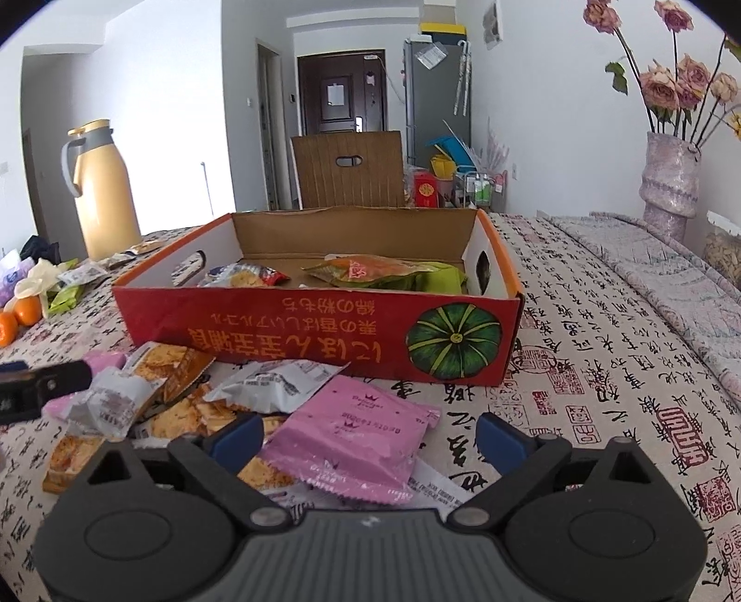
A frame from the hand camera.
At a 0.083 m opening, is the pink snack packet at (353, 440) narrow enough for the gripper fingers? Yep
Toward the box at (399, 335), how far does the pink snack packet at (353, 440) need to go in each camera direction: left/right, up/down, forward/back? Right: 0.025 m / up: 0.047 m / forward: 0.057 m
